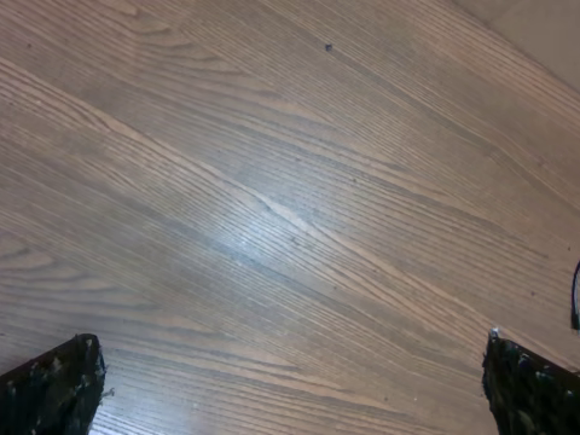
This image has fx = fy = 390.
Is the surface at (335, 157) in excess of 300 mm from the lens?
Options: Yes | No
Yes

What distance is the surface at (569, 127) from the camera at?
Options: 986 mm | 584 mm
584 mm

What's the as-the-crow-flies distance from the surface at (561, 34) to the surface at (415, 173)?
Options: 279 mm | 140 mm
279 mm

